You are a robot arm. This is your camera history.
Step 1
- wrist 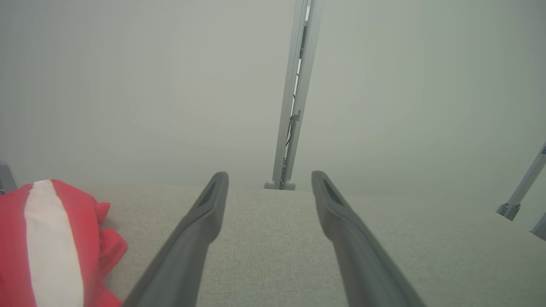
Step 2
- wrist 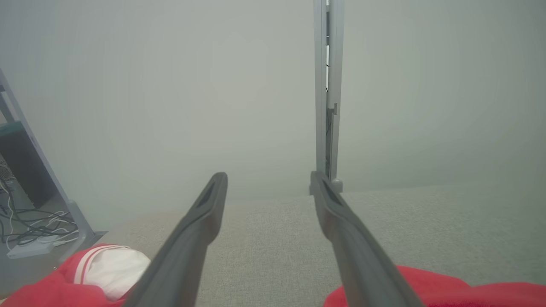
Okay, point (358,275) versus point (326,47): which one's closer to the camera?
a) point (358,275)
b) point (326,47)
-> a
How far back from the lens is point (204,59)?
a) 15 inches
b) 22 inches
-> b
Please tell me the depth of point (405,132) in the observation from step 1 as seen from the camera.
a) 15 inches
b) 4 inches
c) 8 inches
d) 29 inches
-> d
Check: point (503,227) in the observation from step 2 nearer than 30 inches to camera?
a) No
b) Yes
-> b
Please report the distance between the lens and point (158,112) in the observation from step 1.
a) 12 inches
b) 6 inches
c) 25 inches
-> c
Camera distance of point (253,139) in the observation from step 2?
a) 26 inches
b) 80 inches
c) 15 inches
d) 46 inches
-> a
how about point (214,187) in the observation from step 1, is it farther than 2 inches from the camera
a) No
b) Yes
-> b
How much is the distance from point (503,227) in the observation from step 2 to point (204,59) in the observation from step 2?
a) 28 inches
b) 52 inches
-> a
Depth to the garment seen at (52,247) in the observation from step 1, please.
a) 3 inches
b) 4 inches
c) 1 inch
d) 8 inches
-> d
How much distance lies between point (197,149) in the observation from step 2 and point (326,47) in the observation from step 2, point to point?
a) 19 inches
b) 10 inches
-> a
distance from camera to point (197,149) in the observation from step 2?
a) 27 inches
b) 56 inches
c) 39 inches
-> a
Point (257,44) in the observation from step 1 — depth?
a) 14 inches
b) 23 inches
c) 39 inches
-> b
